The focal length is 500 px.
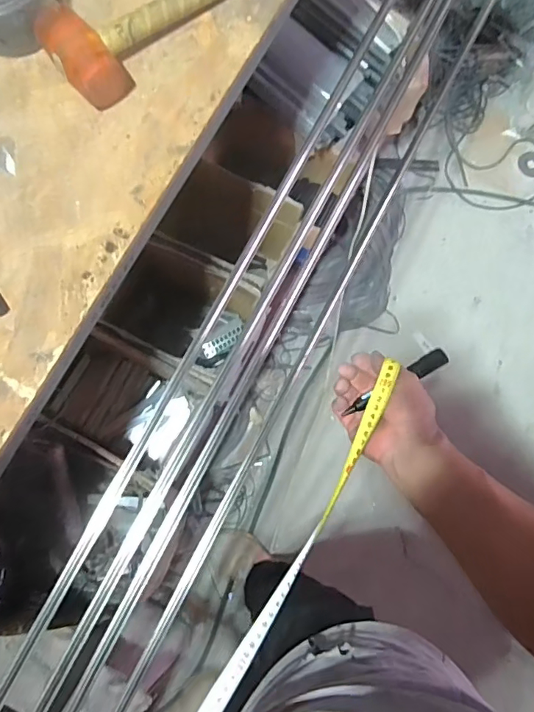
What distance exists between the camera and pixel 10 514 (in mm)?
987

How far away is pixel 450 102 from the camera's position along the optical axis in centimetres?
167.3

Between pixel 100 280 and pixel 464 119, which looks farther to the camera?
pixel 464 119

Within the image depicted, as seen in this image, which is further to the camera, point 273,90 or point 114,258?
point 273,90

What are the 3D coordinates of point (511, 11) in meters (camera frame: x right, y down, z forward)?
(0.865, -1.219, 1.802)

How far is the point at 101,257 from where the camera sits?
56.5 cm

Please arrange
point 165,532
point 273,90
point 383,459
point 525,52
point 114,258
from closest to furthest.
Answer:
point 383,459 < point 114,258 < point 273,90 < point 165,532 < point 525,52

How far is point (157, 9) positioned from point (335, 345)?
1.021 m

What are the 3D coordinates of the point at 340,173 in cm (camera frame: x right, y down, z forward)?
(18.9, -46.8, 129.3)

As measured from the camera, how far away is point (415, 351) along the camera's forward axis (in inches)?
59.89

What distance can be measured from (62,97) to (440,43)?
1.530m

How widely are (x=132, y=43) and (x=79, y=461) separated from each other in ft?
2.698

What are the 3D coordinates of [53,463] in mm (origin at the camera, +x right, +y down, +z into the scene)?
(-453, 227, 1054)

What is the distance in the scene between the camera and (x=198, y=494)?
1254mm

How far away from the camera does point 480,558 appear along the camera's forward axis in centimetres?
43.8

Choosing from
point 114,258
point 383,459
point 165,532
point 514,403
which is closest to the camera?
point 383,459

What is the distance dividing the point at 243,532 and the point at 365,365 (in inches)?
36.74

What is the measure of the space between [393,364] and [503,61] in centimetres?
165.9

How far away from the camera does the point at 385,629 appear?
0.566 m

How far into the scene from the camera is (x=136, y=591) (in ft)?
3.737

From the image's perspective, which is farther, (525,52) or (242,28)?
(525,52)

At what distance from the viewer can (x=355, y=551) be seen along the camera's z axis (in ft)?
4.644

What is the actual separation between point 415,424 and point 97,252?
0.392 m
